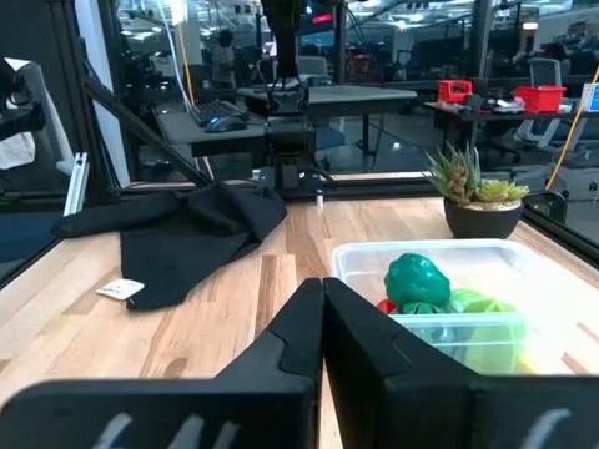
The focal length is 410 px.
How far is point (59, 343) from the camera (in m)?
0.395
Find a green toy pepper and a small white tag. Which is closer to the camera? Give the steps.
Green toy pepper: pixel (417, 282), depth ~ 33.7 cm
Small white tag: pixel (122, 287), depth ~ 48.1 cm
Comparison: 33.7 < 48.1
Closer to the camera: green toy pepper
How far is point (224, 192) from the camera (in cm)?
61.1
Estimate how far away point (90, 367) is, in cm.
36.5
